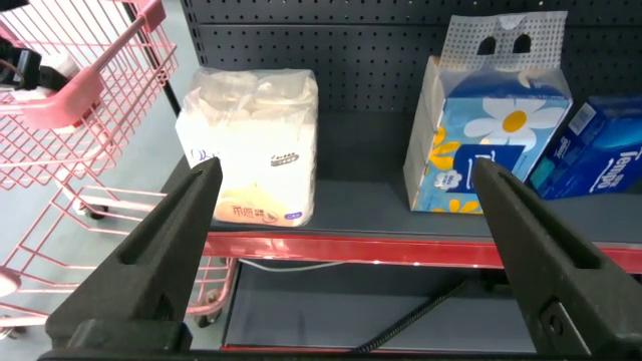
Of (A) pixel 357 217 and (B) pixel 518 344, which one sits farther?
(B) pixel 518 344

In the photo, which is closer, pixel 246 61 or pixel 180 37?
pixel 246 61

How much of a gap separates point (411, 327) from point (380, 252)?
445 millimetres

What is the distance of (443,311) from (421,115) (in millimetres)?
597

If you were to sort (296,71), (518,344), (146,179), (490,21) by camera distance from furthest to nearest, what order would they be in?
(146,179), (518,344), (296,71), (490,21)

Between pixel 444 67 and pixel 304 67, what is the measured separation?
0.981 feet

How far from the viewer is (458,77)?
0.37m

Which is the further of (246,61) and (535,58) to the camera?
(246,61)

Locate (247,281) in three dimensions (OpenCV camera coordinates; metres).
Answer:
(-0.193, 0.267, 0.878)

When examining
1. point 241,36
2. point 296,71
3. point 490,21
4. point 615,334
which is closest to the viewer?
point 615,334

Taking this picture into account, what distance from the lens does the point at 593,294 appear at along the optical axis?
0.231ft

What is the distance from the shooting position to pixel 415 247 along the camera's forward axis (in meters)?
0.47

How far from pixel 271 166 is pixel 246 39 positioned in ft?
0.99

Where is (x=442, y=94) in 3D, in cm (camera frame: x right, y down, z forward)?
(13.4, -9.4, 35.8)

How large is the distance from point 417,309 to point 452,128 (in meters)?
0.60

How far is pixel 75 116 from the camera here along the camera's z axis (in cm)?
36.1

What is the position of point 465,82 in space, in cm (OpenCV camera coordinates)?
(16.0, -10.8, 36.0)

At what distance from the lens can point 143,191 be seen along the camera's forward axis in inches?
48.48

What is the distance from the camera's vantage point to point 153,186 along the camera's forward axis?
49.23 inches

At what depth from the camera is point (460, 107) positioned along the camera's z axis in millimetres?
357

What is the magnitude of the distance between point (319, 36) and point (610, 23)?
46.2 centimetres

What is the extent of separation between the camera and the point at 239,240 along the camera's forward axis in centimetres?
47.9

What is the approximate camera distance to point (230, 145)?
1.267 feet
